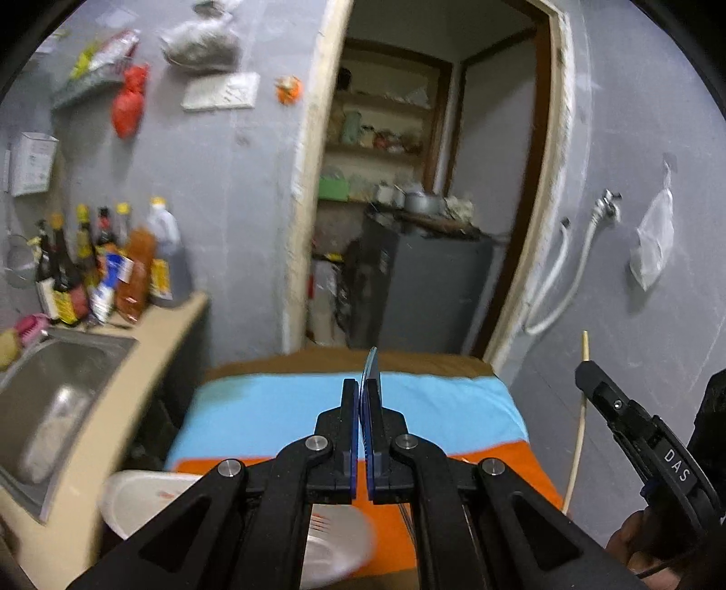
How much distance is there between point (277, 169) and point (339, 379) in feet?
1.518

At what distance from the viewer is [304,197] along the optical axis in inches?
23.44

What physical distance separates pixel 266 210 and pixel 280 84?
11.78 inches

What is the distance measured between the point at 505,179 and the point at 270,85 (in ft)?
3.545

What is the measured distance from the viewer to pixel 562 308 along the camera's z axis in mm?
714

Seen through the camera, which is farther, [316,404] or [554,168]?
[554,168]

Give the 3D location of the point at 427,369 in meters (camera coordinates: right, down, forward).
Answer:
(0.121, 0.094, 0.481)

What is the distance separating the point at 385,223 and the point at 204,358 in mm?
944

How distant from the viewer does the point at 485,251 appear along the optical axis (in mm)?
1143

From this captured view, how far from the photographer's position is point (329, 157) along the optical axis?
5.541ft

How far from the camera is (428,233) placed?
1.102 metres

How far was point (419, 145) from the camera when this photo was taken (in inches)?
66.66

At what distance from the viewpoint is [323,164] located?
173.8 cm

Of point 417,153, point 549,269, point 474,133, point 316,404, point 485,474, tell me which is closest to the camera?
point 485,474

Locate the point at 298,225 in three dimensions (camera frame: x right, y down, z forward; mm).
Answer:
(-141, -211, 622)

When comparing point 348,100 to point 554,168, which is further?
point 348,100

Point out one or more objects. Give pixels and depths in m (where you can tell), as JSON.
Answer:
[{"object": "sink", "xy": [54, 385]}, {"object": "bench", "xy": [149, 345], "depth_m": 0.429}, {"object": "cloth", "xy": [281, 408], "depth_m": 0.358}, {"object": "brown table", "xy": [408, 363], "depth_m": 0.488}, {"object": "doorway", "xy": [435, 181], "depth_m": 1.708}]

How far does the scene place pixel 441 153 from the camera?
161.0 centimetres
